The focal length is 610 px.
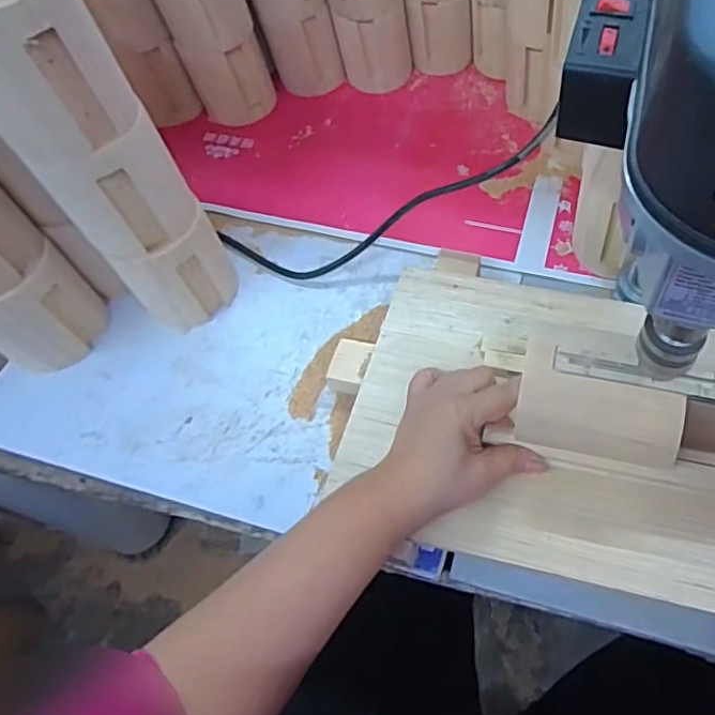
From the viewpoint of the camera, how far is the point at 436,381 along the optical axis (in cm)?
44.3

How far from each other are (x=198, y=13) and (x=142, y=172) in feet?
0.763

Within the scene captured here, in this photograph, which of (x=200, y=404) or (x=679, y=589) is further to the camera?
(x=200, y=404)

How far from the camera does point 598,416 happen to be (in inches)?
14.17

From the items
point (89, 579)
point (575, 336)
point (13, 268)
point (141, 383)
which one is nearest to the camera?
point (575, 336)

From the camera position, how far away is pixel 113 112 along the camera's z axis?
1.309 ft

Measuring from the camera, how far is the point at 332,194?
0.616 meters

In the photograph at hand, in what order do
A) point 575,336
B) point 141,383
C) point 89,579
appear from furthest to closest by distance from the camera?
point 89,579
point 141,383
point 575,336

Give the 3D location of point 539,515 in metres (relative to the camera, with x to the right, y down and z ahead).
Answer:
(0.123, 0.101, 0.409)

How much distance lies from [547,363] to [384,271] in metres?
0.231

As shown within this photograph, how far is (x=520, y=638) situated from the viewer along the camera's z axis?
102.7 cm

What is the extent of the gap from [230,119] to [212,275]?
0.245 metres

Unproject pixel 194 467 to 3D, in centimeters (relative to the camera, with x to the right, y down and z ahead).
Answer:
(-11.5, 7.6, 51.5)

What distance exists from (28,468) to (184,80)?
1.320ft

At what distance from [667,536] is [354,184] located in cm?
42.5

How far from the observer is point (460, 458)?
15.32 inches

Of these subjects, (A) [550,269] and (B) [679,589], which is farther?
(A) [550,269]

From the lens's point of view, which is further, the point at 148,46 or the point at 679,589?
the point at 148,46

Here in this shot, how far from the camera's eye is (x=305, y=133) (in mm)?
667

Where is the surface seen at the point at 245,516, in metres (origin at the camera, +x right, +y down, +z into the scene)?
(-0.073, 0.108, 0.491)

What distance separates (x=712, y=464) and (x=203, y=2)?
1.898ft

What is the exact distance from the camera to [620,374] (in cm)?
35.5

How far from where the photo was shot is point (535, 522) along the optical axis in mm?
409
